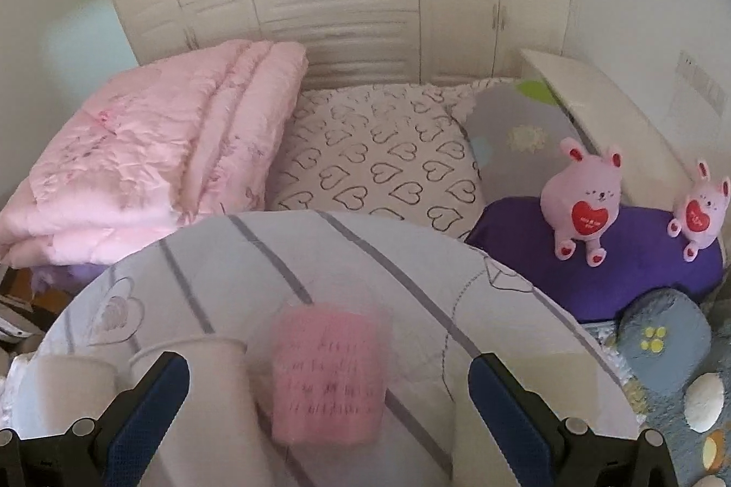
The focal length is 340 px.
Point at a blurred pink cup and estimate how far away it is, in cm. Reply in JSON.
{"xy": [328, 378], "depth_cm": 14.5}
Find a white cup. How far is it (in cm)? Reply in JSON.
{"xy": [208, 422], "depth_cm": 13.8}
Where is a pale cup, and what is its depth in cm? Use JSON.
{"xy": [491, 476], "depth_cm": 10.7}
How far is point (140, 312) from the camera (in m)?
0.24
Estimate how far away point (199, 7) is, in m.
1.25
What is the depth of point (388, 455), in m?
0.17
